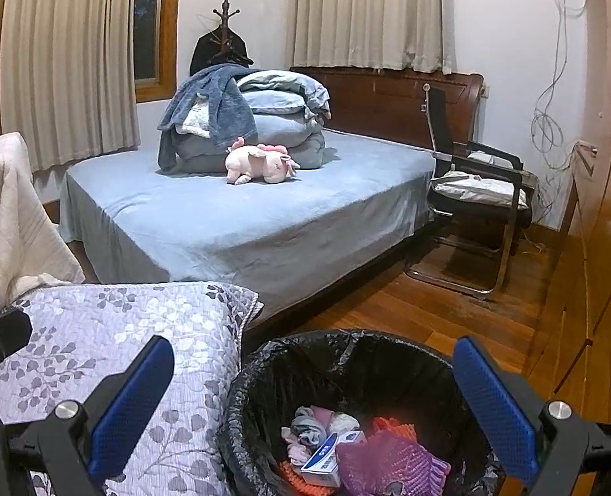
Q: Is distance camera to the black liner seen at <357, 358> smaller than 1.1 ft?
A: No
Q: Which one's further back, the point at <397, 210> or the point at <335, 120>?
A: The point at <335, 120>
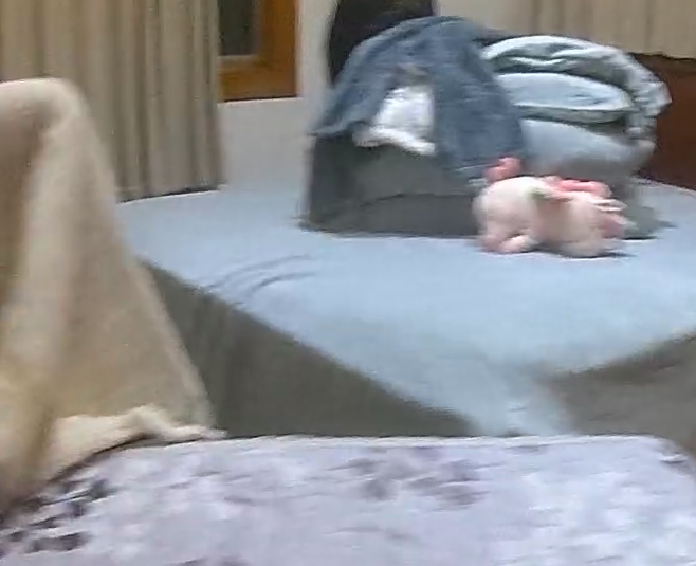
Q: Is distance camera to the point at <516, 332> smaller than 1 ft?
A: No
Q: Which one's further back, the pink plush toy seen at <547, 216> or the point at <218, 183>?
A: The point at <218, 183>
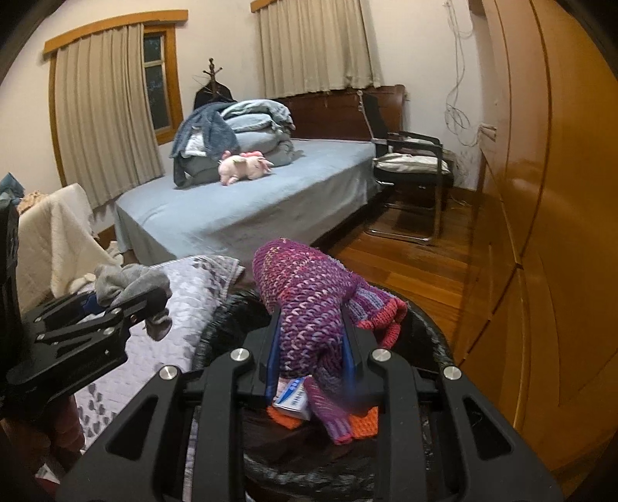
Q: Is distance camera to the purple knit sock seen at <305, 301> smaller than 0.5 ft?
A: Yes
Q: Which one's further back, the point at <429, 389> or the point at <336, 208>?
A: The point at <336, 208>
